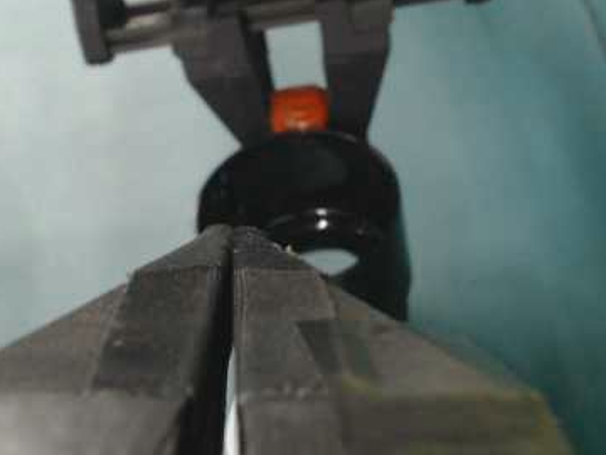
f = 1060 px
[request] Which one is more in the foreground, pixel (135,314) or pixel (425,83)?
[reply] Pixel (135,314).
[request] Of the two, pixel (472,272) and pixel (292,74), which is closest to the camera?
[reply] Pixel (472,272).
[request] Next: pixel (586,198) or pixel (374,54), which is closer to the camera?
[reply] Pixel (374,54).
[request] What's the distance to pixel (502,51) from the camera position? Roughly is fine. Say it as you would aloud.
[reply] Fifty-three centimetres.
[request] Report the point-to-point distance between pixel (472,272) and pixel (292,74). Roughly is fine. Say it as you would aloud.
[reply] Sixteen centimetres.
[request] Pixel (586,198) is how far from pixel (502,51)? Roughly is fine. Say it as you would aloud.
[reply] Eleven centimetres.
